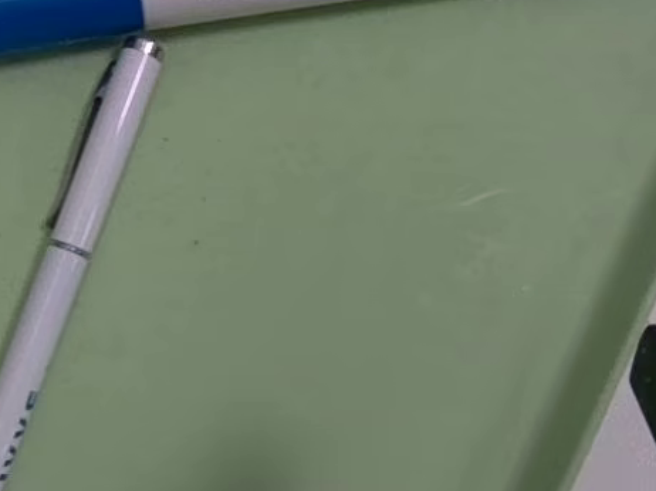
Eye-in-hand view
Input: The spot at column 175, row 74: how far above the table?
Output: 0.0 cm.
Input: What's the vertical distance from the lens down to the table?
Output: 20.2 cm.
